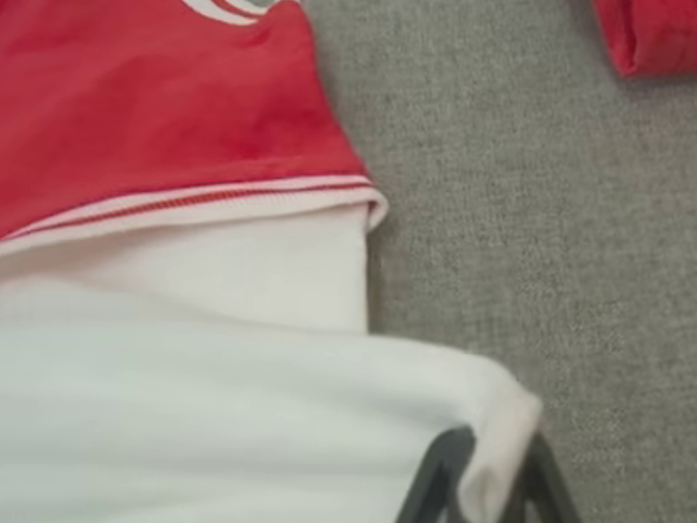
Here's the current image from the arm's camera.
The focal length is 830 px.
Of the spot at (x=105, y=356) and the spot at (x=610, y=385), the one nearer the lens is the spot at (x=610, y=385).
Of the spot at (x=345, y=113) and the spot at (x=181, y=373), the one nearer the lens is the spot at (x=181, y=373).
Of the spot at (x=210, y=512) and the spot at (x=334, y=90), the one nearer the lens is the spot at (x=210, y=512).
